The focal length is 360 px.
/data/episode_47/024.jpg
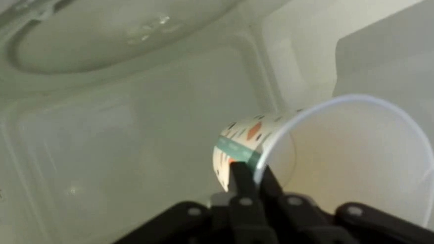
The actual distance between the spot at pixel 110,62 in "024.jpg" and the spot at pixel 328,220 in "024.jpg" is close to 27.0 centimetres.
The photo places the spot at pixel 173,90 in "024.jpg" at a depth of 45.6 centimetres.
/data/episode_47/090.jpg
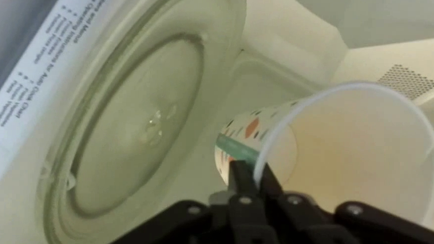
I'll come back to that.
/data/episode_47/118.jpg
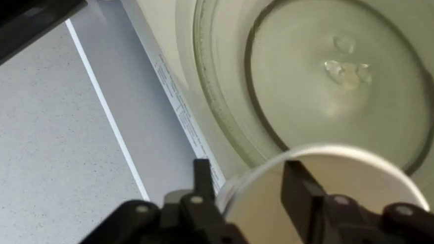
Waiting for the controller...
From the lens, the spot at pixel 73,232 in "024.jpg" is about 40.9 centimetres away.
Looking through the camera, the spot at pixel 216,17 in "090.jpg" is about 32.3 centimetres away.
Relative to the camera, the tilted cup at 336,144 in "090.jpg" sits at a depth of 23.3 centimetres.
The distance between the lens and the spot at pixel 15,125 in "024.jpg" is 39.5 centimetres.
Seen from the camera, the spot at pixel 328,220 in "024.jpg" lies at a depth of 12.1 centimetres.
